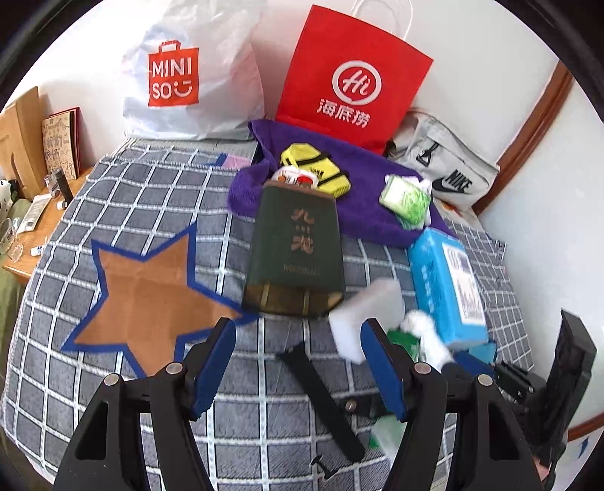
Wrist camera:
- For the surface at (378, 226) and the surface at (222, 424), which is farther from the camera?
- The surface at (378, 226).
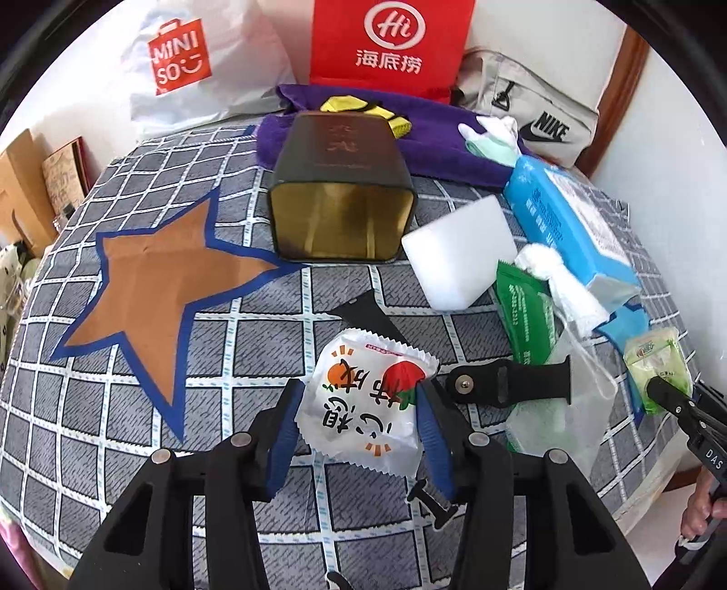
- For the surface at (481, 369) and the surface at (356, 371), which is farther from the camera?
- The surface at (481, 369).
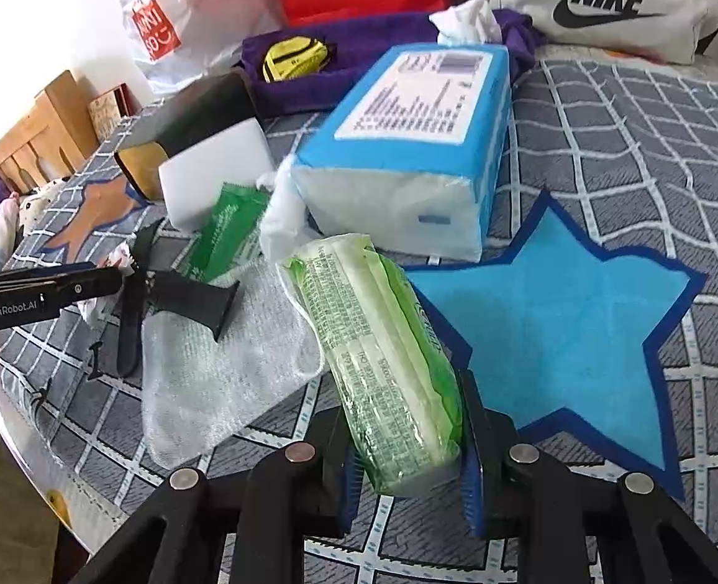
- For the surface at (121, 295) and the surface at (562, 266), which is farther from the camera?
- The surface at (121, 295).
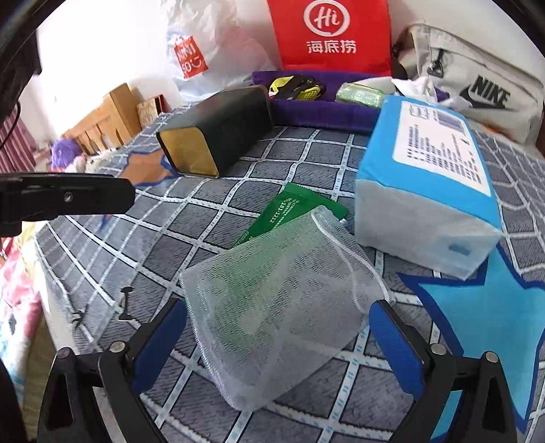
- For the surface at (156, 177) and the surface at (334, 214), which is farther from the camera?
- The surface at (156, 177).
